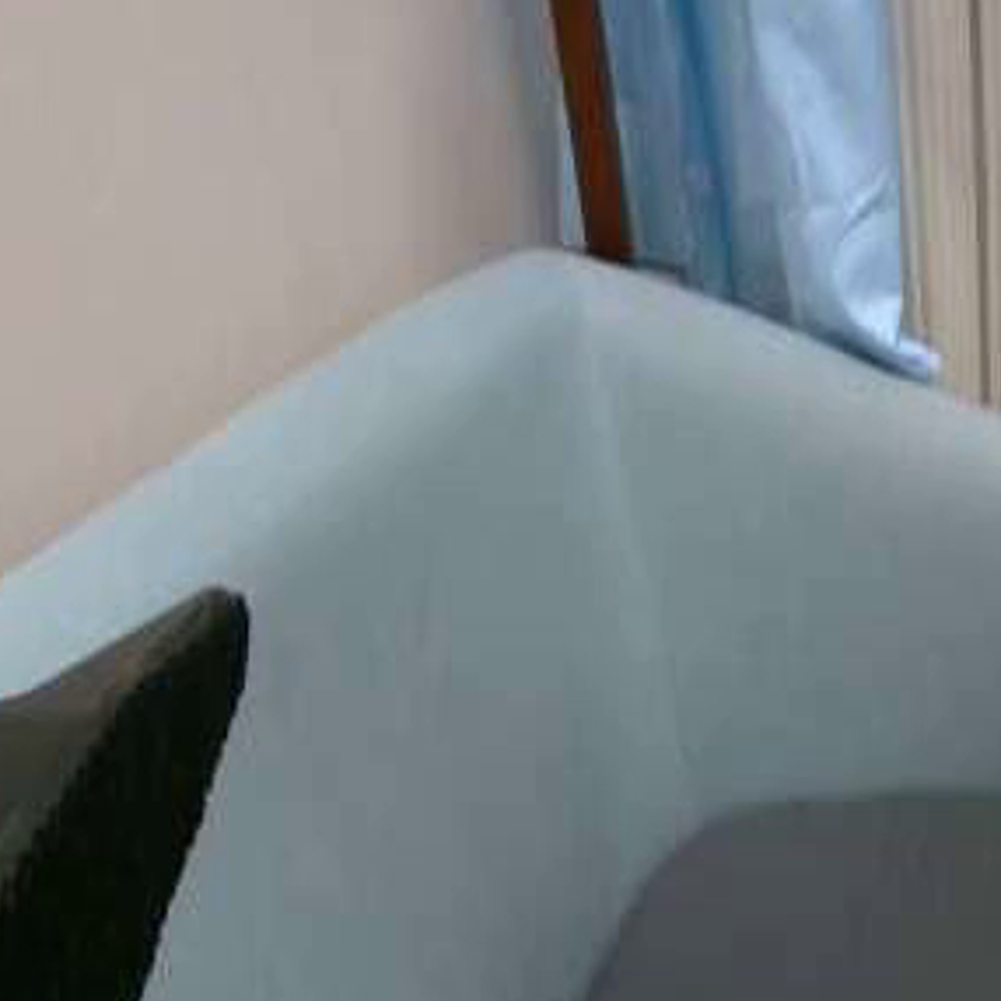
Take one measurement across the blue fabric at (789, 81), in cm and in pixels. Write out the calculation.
Actual size ~ 22.9 cm
Opposite edges: (618, 100), (889, 71)
Apparent size = sqrt((889 - 618)**2 + (100 - 71)**2) = 273 px
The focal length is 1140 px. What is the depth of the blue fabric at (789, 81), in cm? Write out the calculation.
Distance = focal length * actual size / apparent size = 1140 * 22.9 / 273 = 95.6 cm
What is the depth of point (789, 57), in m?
0.93
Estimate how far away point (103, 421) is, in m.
0.67
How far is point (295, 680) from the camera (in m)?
0.60
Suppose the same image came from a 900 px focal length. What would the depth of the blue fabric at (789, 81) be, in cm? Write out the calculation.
Distance = focal length * actual size / apparent size = 900 * 22.9 / 273 = 75.5 cm
